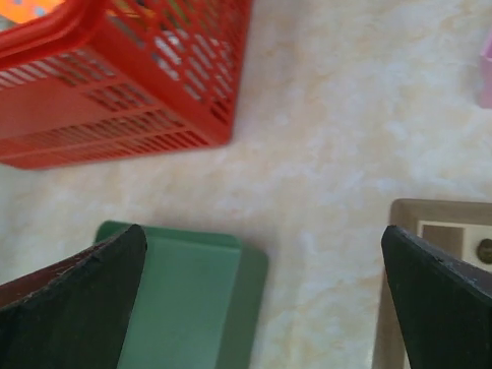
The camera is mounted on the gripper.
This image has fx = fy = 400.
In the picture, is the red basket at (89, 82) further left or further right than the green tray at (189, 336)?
left
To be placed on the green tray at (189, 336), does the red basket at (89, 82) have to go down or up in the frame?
down
